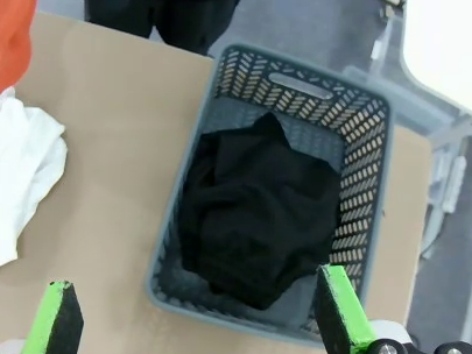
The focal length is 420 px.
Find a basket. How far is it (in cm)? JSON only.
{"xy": [335, 119], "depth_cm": 55.7}
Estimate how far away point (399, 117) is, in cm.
156.2
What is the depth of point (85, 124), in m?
0.54
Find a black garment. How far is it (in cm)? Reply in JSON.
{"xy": [189, 25], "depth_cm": 85.9}
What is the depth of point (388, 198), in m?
0.58
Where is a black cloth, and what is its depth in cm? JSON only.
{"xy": [259, 203], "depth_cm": 40.4}
